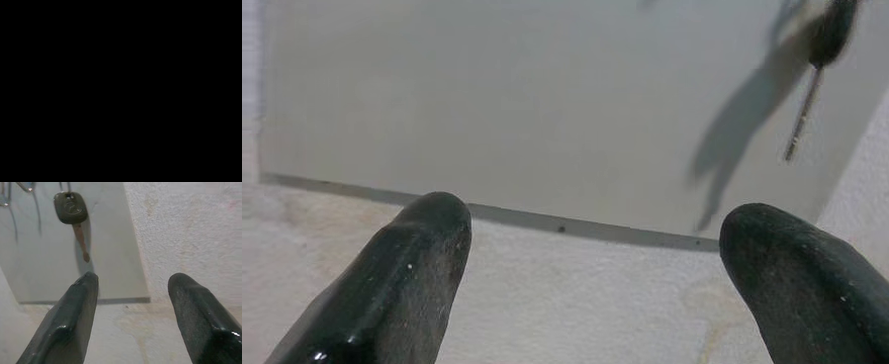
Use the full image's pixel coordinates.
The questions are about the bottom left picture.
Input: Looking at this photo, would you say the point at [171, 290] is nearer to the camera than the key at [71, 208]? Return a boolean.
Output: true
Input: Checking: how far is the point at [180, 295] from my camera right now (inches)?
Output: About 3.2 in.
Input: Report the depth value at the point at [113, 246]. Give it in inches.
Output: 6.7 in from the camera.
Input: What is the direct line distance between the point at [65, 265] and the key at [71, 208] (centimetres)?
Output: 7.9 cm or so.
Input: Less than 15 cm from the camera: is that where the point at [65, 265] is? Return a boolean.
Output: false
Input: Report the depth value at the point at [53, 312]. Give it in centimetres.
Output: About 6.2 cm from the camera.
